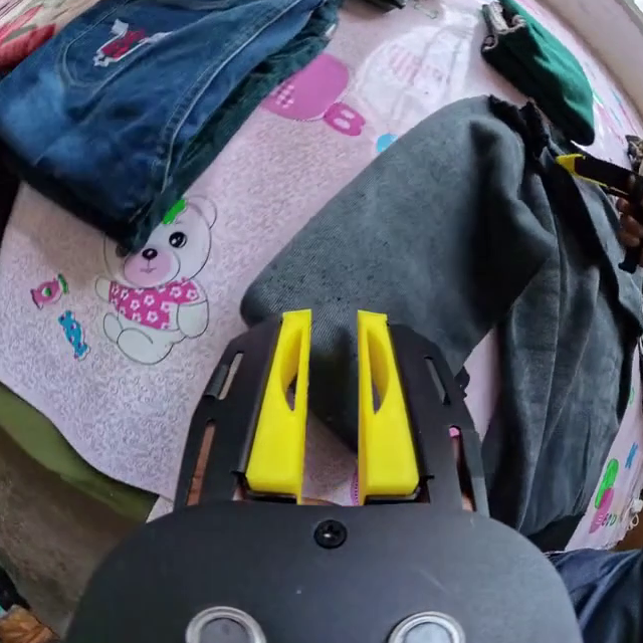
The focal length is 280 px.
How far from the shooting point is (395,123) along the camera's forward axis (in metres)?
0.247

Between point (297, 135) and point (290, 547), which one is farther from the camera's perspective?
point (297, 135)

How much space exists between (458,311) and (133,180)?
275mm

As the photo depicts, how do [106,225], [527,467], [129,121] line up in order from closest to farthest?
[129,121] → [106,225] → [527,467]

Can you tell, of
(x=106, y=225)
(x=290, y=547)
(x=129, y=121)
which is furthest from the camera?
(x=106, y=225)

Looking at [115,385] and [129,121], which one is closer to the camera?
[129,121]

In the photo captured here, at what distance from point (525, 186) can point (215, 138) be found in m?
0.329

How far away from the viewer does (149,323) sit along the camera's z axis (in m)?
0.188

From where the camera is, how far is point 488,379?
257 mm

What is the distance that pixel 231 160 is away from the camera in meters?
0.209

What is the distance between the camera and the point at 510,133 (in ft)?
0.785

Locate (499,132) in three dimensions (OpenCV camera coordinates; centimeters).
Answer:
(19.9, -21.1, 23.4)

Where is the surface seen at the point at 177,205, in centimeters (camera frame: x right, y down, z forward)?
(-11.5, -9.3, 19.8)

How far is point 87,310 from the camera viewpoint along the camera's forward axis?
181 mm

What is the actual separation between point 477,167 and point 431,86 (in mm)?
134

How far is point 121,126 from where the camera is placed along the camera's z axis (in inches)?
5.00

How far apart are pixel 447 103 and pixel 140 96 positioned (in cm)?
33.0

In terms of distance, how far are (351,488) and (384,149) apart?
0.315 metres

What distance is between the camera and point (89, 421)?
170 mm

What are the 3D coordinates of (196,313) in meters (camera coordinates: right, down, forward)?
(-0.094, -0.006, 0.199)

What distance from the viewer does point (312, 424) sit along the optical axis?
0.208m

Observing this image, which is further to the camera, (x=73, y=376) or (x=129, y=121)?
(x=73, y=376)

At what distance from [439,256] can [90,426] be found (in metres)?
0.327
